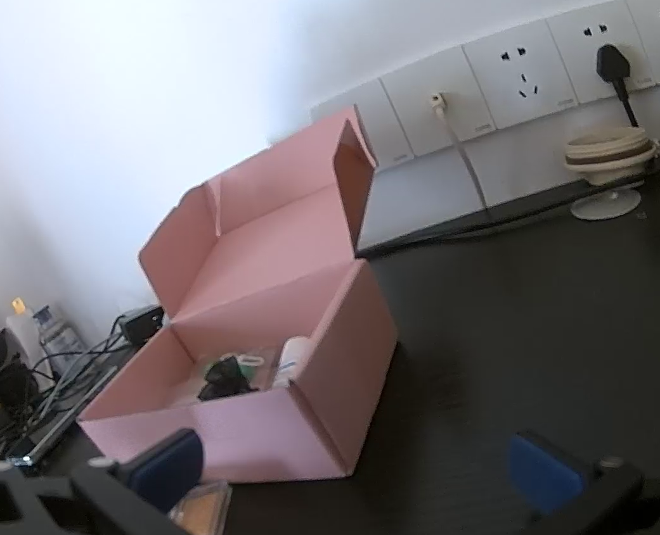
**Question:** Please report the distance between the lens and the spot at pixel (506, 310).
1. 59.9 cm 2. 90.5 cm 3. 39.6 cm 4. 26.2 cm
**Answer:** 4

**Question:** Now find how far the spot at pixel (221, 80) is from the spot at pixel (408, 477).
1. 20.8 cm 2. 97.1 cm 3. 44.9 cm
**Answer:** 3

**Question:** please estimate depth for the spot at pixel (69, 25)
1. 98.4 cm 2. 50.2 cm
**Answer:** 2

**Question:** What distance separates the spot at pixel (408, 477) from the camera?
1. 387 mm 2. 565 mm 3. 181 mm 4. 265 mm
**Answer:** 3

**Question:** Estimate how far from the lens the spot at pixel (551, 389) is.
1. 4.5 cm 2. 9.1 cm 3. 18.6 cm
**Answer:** 3

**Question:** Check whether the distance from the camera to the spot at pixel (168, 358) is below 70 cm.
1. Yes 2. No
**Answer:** 1

